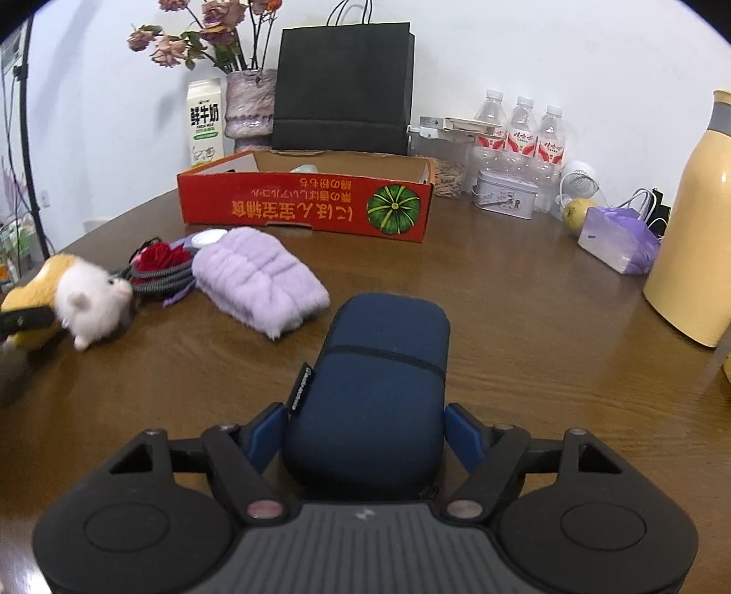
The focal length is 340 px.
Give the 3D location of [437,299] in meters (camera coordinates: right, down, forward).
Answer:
(0.060, -0.026, 0.285)

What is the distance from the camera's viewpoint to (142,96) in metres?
0.65

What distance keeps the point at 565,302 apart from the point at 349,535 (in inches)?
13.00

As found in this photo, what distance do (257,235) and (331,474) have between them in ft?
0.61

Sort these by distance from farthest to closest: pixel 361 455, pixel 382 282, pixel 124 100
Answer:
pixel 124 100
pixel 382 282
pixel 361 455

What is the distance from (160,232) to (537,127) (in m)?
0.70

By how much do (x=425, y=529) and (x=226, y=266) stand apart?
0.21 meters

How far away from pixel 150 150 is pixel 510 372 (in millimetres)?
1067

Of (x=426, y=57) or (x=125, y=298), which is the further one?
(x=426, y=57)

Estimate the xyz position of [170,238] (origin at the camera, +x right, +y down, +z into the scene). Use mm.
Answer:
(-253, -117, 374)

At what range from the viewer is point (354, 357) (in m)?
0.14

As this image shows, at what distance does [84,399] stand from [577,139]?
84.1 cm

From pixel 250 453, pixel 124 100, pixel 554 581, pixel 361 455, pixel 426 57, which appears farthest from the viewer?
pixel 124 100

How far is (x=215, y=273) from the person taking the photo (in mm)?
216

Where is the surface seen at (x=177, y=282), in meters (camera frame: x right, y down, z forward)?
(-0.158, -0.040, 0.251)

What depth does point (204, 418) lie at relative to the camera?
169mm

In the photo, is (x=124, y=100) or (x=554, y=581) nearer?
(x=554, y=581)

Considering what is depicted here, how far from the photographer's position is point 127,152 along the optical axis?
0.76m

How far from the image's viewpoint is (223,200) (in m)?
0.38

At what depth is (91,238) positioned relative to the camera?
39.2cm

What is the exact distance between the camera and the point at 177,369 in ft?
0.65

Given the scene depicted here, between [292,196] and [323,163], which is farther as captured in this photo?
[323,163]

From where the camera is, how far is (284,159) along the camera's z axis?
1.807 ft
